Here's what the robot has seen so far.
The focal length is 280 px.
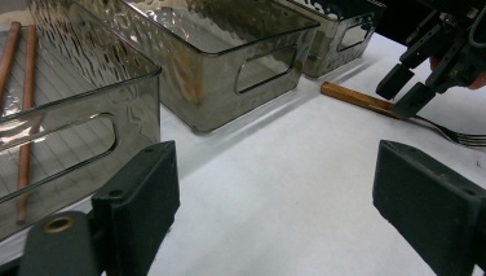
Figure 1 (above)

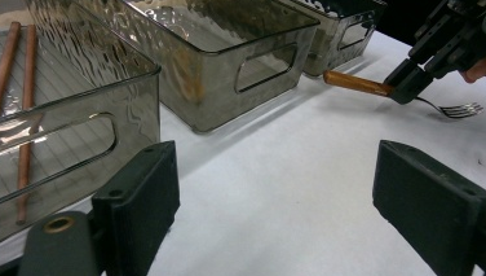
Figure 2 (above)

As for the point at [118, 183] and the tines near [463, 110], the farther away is the tines near [463, 110].
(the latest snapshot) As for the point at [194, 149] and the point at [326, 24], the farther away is the point at [326, 24].
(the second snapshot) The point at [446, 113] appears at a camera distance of 33.7 cm.
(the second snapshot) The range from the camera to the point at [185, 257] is 16.6 cm.
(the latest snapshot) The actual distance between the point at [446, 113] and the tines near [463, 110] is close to 3.7 cm.
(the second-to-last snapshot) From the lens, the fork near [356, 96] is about 31.8 cm away.
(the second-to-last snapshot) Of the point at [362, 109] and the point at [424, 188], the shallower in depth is the point at [424, 188].
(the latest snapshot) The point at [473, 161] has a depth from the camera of 27.7 cm.
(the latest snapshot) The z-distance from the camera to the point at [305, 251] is 18.0 cm.
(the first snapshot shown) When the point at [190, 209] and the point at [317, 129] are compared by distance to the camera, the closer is the point at [190, 209].
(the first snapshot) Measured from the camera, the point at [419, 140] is 29.4 cm away.
